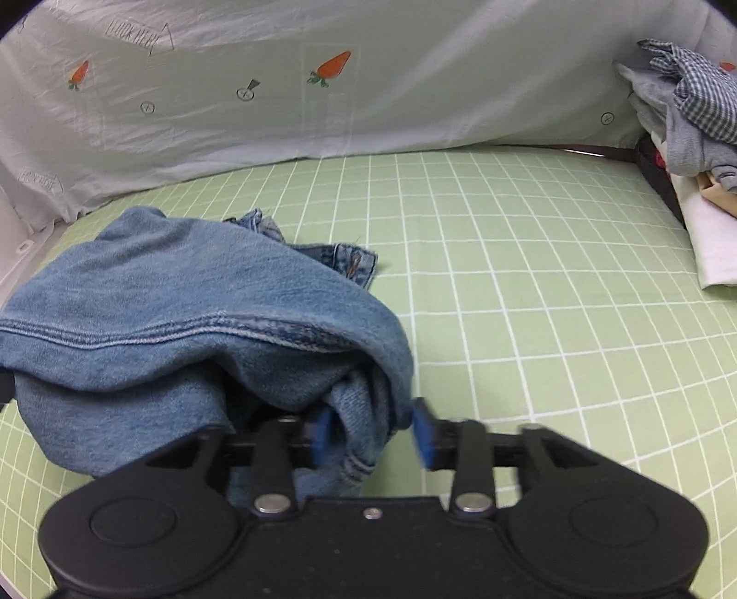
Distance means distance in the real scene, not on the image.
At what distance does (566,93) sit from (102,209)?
859mm

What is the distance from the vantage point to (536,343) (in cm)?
24.2

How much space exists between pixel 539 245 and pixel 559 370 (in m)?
0.149

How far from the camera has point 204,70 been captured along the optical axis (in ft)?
1.155

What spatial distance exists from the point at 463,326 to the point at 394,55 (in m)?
0.367

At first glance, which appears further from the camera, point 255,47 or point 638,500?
point 255,47

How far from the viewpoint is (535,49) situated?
31.3 centimetres

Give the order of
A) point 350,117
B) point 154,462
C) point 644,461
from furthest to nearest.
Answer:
point 350,117 → point 644,461 → point 154,462

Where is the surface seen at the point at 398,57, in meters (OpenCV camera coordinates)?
(0.030, -0.344, 0.356)

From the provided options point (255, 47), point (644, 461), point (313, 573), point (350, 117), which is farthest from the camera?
point (350, 117)

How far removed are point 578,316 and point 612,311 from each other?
40 mm

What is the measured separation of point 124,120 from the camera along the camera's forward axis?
1.321 ft

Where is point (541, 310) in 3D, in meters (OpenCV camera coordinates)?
(0.139, -0.007, 0.263)

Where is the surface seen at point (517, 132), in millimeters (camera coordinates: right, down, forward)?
(217, -285, 436)

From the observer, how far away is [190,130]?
0.444 meters

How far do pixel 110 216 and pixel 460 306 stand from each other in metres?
0.624

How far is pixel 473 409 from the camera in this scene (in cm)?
21.3

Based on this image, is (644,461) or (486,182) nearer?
(644,461)

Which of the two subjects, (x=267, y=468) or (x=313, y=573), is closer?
(x=313, y=573)

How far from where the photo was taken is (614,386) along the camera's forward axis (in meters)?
0.210

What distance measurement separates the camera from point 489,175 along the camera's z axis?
1.363 feet

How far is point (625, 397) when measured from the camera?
0.203 m

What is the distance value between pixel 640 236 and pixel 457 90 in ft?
1.026
